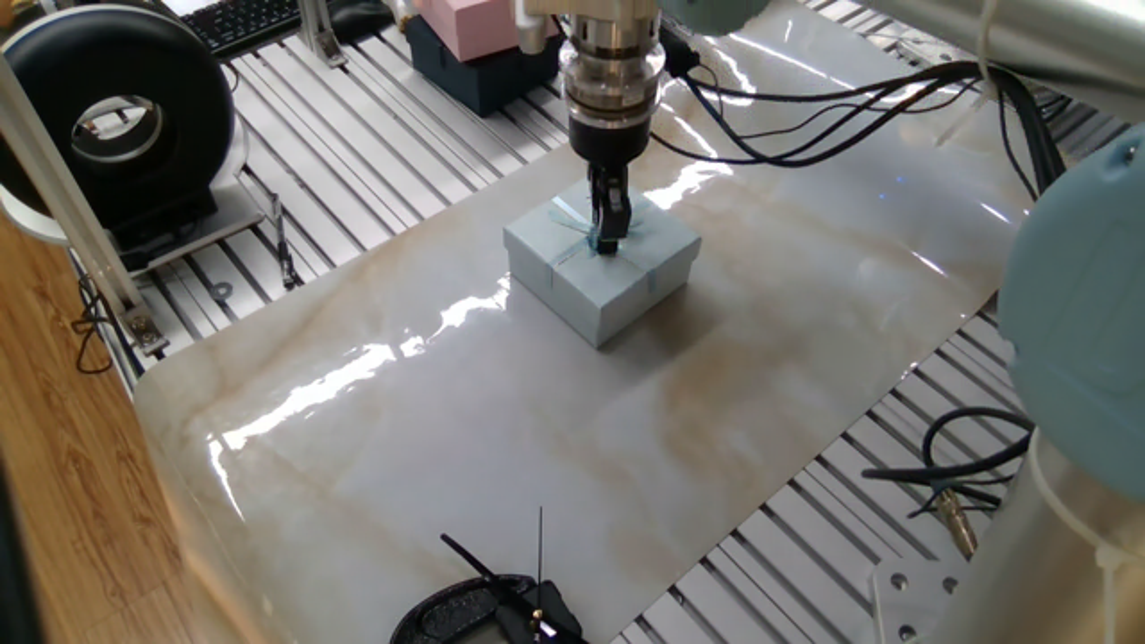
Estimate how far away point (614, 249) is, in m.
0.834
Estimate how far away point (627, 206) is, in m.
0.751
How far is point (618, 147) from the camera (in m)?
0.734
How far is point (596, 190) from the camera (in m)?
0.787
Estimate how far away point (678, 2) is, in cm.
51.8
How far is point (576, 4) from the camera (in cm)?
64.7
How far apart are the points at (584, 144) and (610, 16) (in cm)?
12.9
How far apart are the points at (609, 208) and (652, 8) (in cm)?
17.8
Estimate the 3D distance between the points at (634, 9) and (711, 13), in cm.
12.9
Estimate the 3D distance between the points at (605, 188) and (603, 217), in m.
0.028
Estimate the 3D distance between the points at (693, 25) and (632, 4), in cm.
11.8
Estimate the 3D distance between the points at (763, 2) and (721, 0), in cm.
3.5
